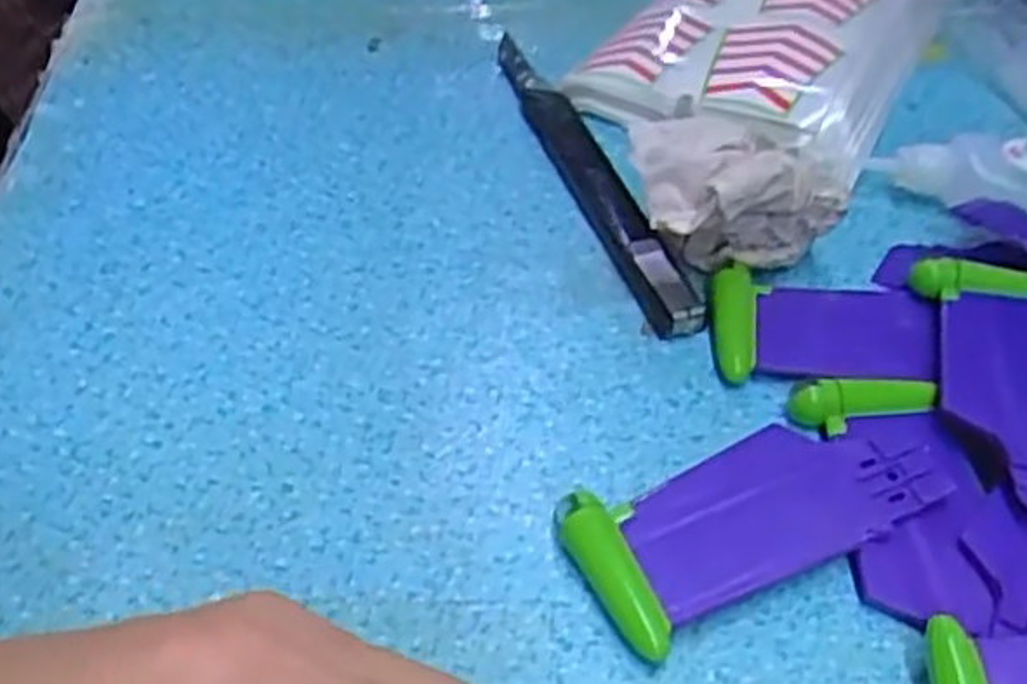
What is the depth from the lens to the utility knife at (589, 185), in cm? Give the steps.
Edge pixels: (507, 32), (691, 335)
True span parallel to the image plane ≈ 11.7 cm
Span in the image = √((691 - 507)² + (335 - 32)²) = 354 px
Focal length ≈ 1090 px
Distance from the camera = focal length · true span / span in the image = 1090 · 11.7 / 354 = 36.0 cm
